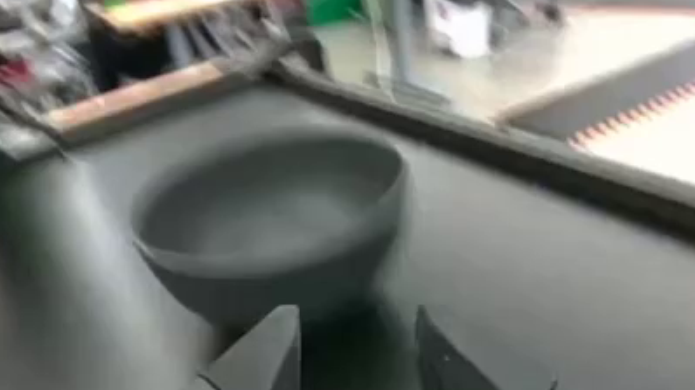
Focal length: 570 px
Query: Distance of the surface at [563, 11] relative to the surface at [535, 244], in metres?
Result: approx. 4.156 m
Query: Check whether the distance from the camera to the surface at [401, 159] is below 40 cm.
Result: yep
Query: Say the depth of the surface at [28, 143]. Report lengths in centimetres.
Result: approx. 62.8 cm
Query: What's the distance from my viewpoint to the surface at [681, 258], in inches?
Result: approx. 12.8 in
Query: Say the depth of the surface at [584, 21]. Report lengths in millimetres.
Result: approx. 3838 mm
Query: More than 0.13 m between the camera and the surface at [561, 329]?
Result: yep
